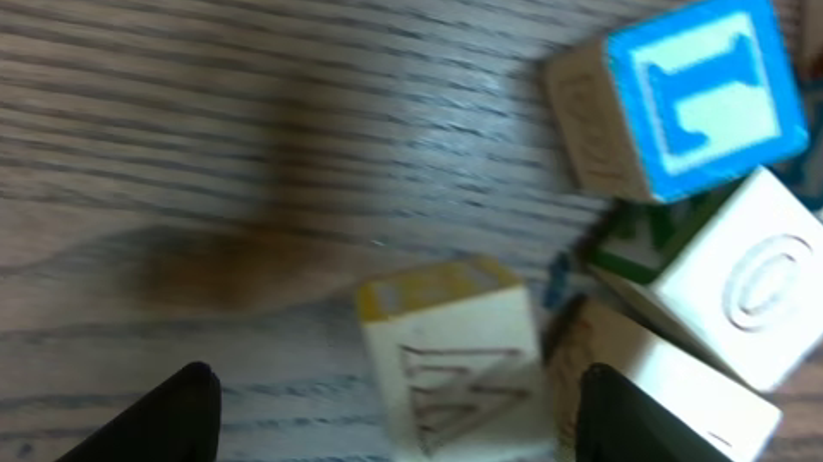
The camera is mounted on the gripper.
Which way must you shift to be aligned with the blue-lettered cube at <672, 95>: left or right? right
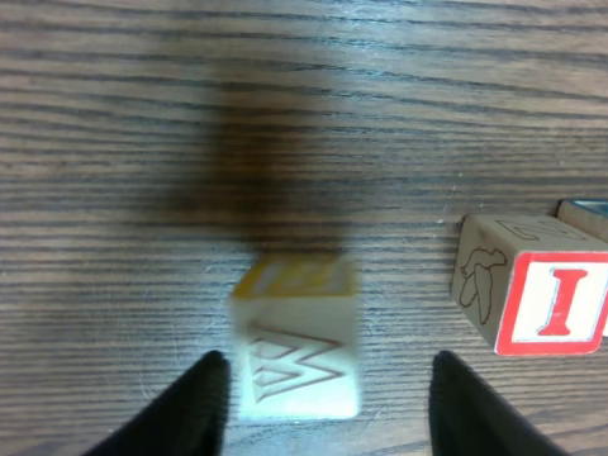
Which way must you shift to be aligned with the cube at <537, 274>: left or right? right
